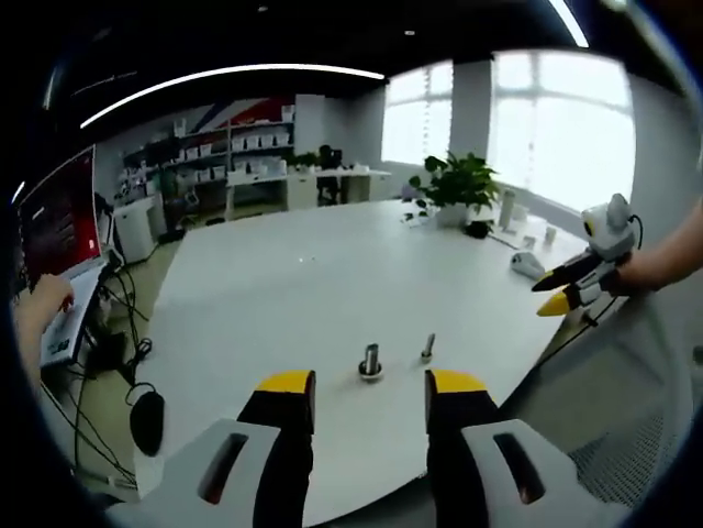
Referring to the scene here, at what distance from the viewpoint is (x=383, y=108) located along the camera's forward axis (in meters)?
4.004

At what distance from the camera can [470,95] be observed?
7.143ft

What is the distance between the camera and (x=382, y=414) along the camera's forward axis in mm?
280

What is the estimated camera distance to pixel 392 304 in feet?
1.666

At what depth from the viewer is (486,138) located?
2.237m

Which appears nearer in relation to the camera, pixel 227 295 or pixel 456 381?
pixel 456 381

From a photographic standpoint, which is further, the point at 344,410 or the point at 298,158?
the point at 298,158

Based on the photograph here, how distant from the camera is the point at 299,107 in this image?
179.24 inches

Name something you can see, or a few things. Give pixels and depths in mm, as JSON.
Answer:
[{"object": "potted green plant", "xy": [456, 182], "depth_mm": 919}, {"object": "large white round-cornered table", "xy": [319, 275], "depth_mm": 602}]

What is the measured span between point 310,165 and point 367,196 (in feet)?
3.645

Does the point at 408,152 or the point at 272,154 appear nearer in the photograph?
the point at 408,152

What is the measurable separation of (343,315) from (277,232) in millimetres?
572

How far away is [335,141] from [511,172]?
4.648 m

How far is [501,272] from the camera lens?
2.174 feet

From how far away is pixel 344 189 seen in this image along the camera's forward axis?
4.116m

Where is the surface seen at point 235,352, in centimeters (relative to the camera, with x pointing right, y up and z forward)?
(-23.3, -14.9, 35.3)

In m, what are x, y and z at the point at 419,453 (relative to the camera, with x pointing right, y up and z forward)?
(0.068, -0.234, 0.223)

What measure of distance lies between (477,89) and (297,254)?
10.172 ft
